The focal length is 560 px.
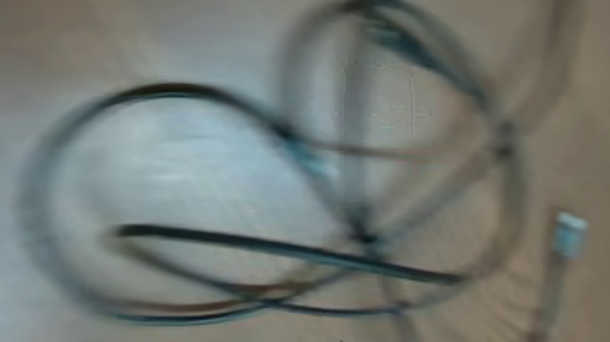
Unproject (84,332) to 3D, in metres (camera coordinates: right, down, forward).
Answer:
(-0.106, 0.078, 0.268)

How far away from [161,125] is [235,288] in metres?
0.09

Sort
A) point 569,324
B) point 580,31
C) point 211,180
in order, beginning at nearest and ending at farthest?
1. point 211,180
2. point 580,31
3. point 569,324

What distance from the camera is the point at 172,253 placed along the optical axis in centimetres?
27.0

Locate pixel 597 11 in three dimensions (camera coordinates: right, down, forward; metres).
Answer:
(0.164, -0.090, 0.307)

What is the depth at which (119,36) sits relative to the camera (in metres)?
0.23

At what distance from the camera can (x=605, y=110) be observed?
332mm

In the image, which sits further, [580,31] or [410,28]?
[580,31]

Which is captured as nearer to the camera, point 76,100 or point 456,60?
point 76,100

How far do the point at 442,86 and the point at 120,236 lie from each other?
17.6cm

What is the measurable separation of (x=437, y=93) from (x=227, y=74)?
0.364 feet

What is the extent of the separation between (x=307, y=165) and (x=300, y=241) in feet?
0.14

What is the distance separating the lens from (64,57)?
228 millimetres

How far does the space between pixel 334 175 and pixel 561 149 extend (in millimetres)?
147

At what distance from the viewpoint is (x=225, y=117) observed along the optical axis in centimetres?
25.7

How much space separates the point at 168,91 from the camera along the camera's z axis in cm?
24.5

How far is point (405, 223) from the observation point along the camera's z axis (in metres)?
0.31

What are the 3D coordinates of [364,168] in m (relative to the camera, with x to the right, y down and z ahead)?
(0.031, -0.001, 0.290)

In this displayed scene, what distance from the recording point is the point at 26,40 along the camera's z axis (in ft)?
0.73

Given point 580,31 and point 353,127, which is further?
point 580,31

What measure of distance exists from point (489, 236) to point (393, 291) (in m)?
0.07

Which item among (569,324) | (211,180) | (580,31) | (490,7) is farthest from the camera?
(569,324)

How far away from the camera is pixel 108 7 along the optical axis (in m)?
0.23
